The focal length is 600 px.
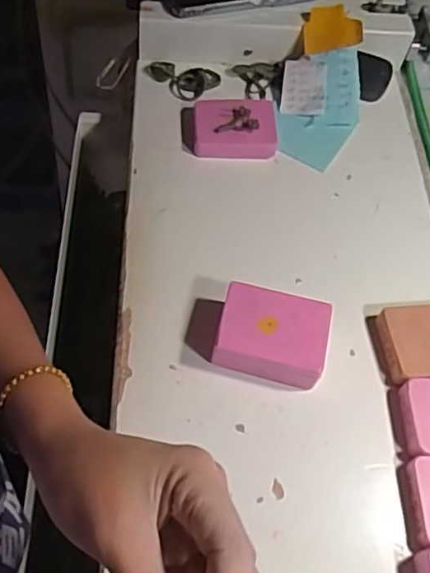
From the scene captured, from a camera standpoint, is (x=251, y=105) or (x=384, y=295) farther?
(x=251, y=105)

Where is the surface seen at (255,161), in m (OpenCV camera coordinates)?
(0.035, -0.108, 0.521)

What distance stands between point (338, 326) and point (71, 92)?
25.94 inches

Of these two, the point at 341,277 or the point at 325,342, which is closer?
the point at 325,342

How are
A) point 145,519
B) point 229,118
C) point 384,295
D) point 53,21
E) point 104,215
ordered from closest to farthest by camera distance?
1. point 145,519
2. point 384,295
3. point 229,118
4. point 104,215
5. point 53,21

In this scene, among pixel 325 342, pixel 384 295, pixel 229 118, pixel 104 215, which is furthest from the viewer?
pixel 104 215

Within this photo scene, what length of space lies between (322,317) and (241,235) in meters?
0.105

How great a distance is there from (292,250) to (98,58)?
52.8cm

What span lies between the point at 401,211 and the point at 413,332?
0.406 ft

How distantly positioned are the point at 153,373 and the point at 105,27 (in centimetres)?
57.0

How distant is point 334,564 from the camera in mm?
369

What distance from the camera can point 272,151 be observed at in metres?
0.519

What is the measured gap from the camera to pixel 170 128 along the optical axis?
539 mm

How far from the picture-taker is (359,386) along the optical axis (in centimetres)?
42.8

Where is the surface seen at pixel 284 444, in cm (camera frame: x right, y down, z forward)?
(4.5, 10.4, 40.1)

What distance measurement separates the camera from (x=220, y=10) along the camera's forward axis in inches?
21.62

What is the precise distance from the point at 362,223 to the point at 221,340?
0.180 metres

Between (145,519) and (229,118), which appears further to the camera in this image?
(229,118)

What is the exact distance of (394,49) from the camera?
56.4cm

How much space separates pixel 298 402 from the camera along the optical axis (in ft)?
1.364

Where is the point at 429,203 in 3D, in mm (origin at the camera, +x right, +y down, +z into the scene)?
(181, -70, 521)

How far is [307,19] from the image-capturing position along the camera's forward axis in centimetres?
55.8

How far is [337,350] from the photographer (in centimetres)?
43.6
